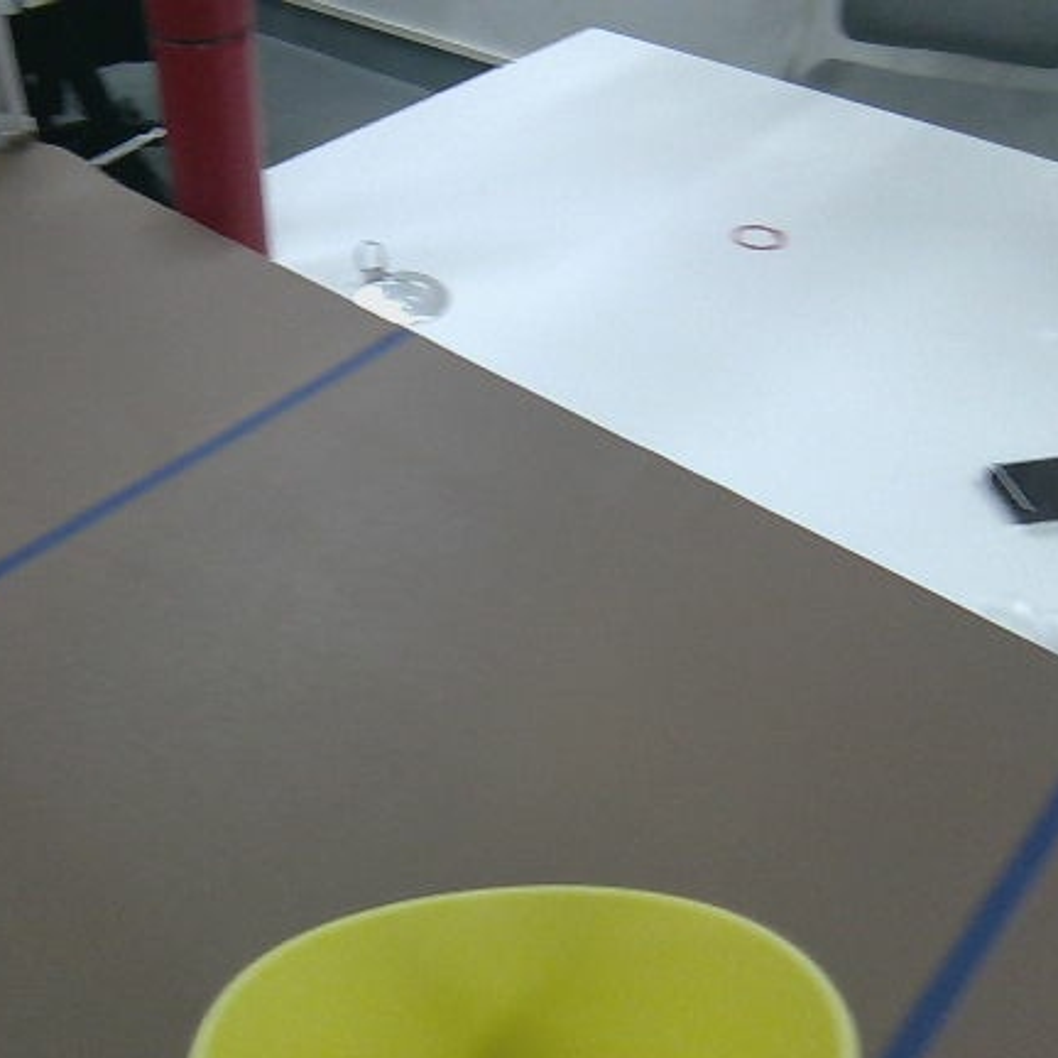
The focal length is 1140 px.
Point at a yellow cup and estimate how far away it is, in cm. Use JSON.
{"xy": [532, 1029], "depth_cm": 16.4}
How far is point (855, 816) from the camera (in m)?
0.400
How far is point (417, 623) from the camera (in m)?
0.466
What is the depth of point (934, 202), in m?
0.867
